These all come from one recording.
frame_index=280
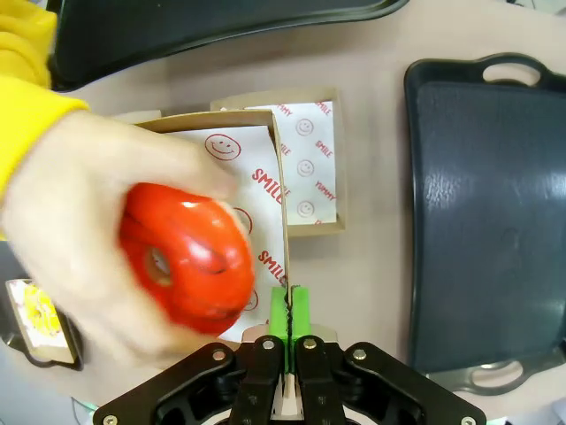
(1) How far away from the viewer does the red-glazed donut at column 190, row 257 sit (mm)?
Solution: 145 mm
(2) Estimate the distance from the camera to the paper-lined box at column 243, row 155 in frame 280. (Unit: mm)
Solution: 144 mm
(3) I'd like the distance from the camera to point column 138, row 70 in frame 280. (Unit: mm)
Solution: 349 mm
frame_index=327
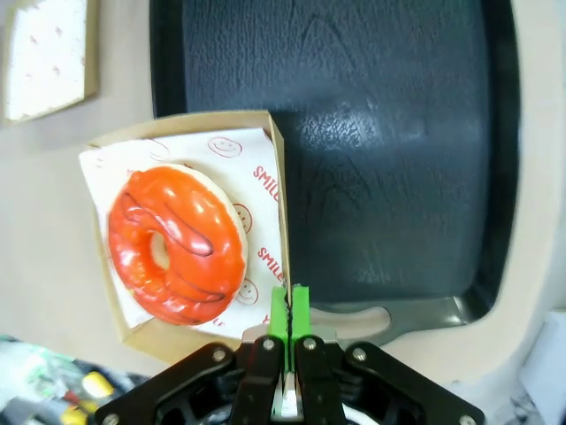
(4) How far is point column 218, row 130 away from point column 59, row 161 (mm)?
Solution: 242 mm
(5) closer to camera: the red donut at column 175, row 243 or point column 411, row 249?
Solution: the red donut at column 175, row 243
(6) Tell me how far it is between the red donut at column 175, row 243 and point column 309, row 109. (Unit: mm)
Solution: 147 mm
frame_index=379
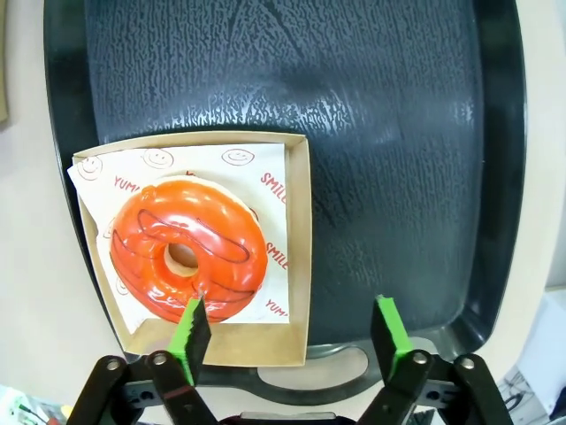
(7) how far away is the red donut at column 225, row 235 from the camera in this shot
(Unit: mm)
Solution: 159 mm
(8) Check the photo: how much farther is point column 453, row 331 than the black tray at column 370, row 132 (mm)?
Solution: 45 mm
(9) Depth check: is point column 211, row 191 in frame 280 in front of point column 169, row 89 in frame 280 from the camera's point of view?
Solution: yep
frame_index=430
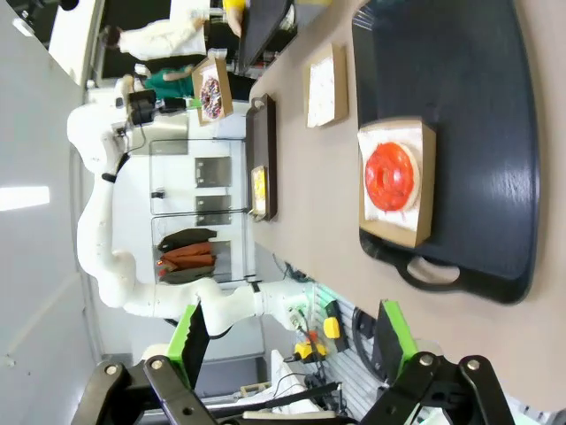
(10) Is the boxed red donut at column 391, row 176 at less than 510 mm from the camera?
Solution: yep
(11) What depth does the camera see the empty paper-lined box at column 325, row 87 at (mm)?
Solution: 589 mm
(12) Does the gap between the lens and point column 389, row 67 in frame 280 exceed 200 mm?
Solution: yep
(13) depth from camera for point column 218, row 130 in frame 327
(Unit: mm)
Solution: 145 mm
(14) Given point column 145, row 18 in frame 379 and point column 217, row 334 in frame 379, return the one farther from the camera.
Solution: point column 217, row 334 in frame 379
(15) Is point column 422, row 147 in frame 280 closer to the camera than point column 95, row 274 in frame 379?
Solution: nope
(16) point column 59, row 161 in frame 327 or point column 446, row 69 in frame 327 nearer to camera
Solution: point column 446, row 69 in frame 327
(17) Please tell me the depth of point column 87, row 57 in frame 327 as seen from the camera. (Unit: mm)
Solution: 229 mm
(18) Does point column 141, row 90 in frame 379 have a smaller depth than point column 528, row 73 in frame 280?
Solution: yep
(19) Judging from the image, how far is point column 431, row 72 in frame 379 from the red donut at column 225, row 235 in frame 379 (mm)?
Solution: 154 mm
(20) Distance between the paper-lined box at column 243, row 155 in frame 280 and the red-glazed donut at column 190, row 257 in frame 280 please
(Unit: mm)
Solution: 53 mm
